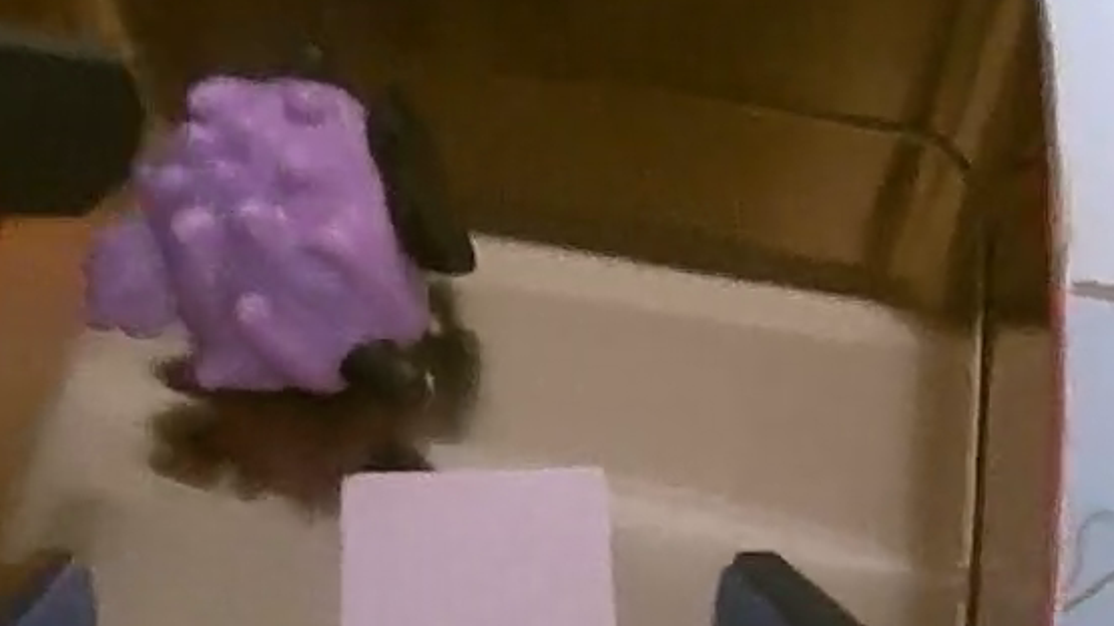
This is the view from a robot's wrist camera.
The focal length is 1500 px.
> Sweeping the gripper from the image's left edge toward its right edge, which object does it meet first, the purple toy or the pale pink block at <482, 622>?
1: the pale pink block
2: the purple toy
2
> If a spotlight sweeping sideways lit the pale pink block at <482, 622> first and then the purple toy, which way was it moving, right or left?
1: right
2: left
2
